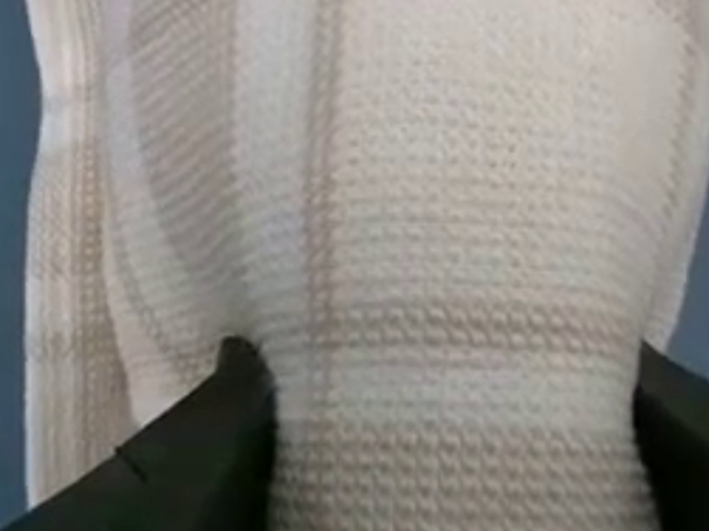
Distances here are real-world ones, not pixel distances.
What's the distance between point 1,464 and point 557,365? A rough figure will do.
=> 82 millimeters.
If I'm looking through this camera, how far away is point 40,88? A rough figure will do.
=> 137 millimeters.
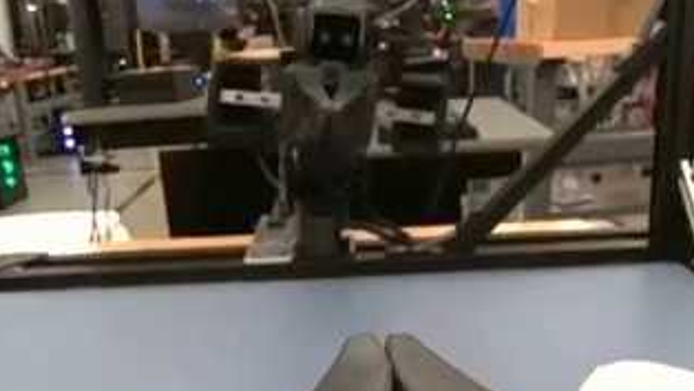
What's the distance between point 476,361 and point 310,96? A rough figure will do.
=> 249 millimeters.
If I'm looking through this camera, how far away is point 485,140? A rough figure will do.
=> 1195 millimeters.
